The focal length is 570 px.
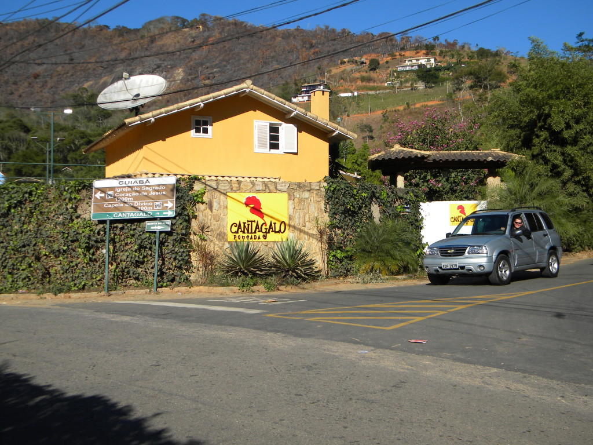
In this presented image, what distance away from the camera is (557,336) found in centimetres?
820

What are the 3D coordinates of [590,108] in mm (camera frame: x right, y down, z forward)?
(11657, -4536, 22766)

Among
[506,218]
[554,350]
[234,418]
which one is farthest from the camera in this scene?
[506,218]

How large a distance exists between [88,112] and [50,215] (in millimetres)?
68137

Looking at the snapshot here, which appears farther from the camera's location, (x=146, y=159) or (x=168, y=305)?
(x=146, y=159)

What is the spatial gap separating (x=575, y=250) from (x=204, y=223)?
16856 mm

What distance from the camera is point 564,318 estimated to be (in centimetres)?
947

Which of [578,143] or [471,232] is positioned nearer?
[471,232]

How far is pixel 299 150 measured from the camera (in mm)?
24969

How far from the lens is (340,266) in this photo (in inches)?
672

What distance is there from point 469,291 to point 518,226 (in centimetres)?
291

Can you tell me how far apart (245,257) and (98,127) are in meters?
56.0

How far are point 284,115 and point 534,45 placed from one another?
11.4 metres

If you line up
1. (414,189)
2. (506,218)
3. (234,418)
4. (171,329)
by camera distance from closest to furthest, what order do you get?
(234,418) < (171,329) < (506,218) < (414,189)

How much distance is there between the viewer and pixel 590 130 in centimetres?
2288

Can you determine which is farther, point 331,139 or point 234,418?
point 331,139

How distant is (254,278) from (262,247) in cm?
132

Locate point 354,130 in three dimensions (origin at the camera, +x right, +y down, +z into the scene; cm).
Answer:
(797, -1257, 7862)

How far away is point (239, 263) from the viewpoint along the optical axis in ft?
50.3

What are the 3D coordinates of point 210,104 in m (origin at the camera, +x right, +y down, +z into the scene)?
(-3.47, -4.78, 23.17)

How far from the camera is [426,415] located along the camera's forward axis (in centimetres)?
509

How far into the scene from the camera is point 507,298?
38.6 feet

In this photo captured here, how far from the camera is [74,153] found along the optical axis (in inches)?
1925
